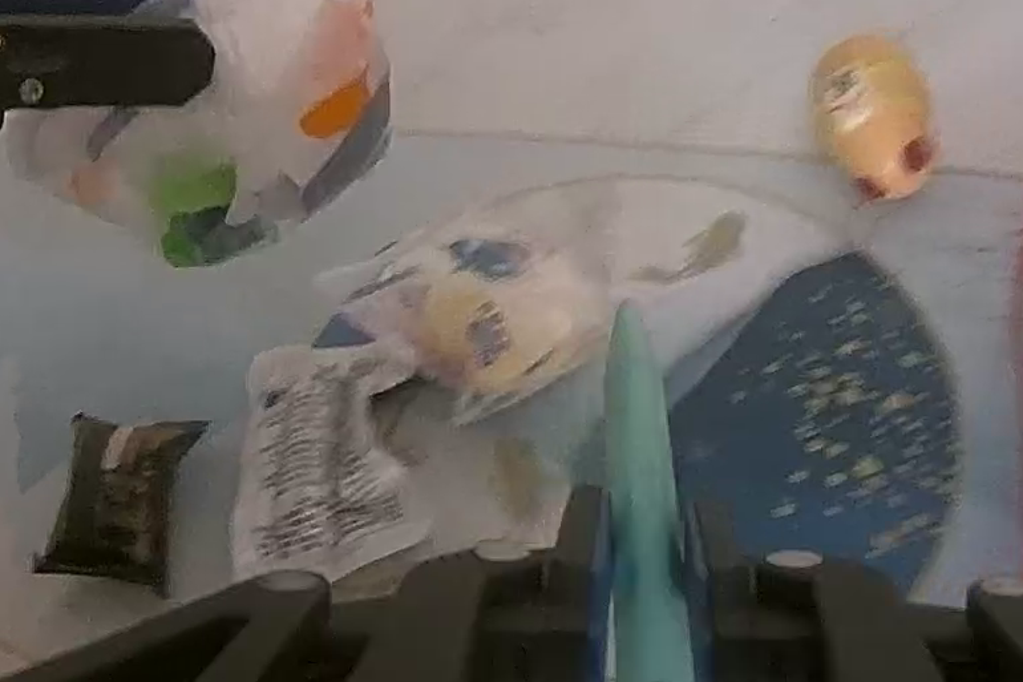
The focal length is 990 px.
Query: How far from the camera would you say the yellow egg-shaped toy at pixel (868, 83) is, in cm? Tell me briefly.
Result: The yellow egg-shaped toy at pixel (868, 83) has a depth from the camera of 38.9 cm.
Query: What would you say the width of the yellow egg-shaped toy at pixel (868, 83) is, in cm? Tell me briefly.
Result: The physical width of the yellow egg-shaped toy at pixel (868, 83) comes out to 4.8 cm.
